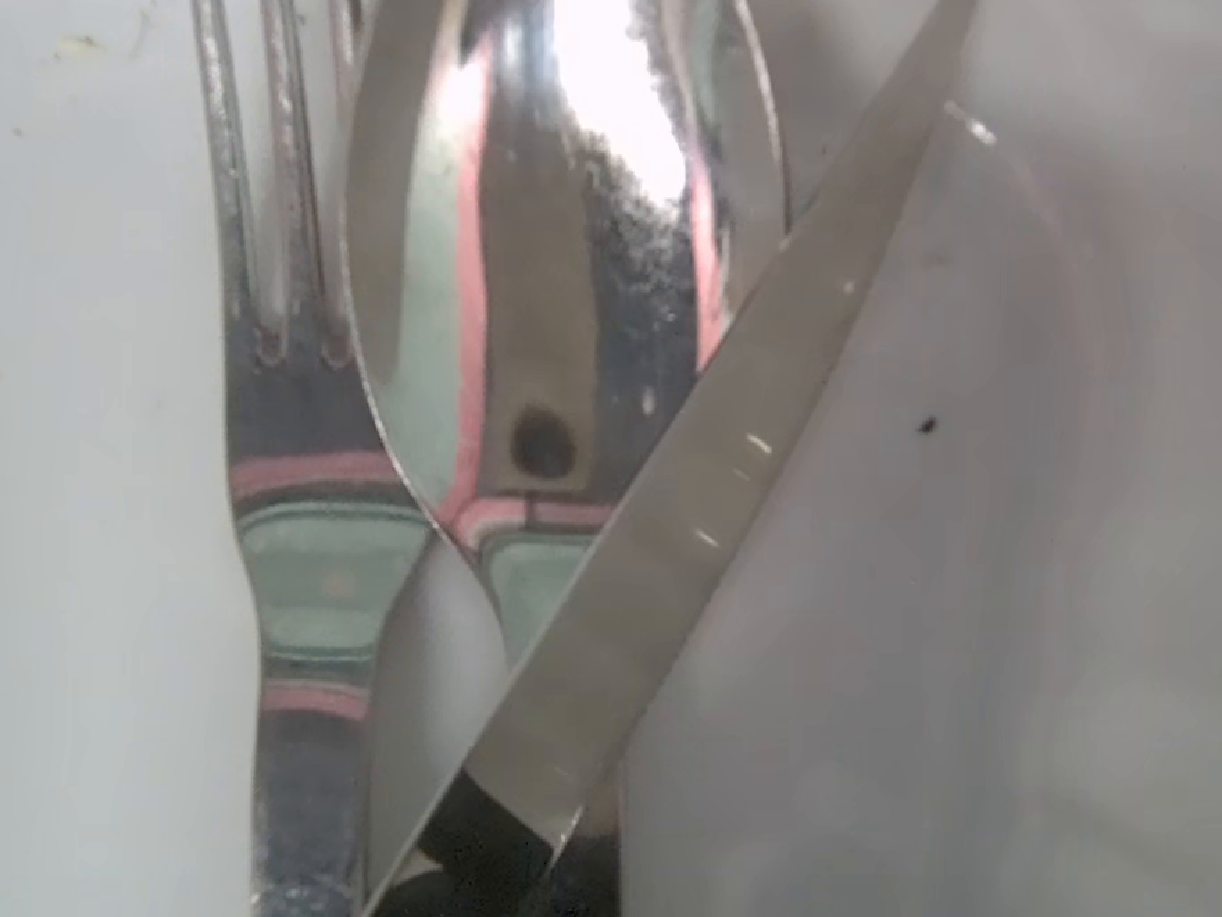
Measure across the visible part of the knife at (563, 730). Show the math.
Real size: about 1.2 cm
Opposite edges: (503, 691), (613, 763)
Size in pixels = sqrt((613 - 503)^2 + (763 - 691)^2) = 131 px
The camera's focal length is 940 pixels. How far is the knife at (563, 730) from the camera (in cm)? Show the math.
Distance from the camera = focal length * real size / size in pixels = 940 * 1.2 / 131 = 8.6 cm
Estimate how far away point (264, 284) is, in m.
0.09
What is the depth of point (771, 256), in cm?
8.5
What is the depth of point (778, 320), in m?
0.09
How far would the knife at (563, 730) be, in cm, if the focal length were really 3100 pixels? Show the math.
Distance from the camera = focal length * real size / size in pixels = 3100 * 1.2 / 131 = 28.4 cm
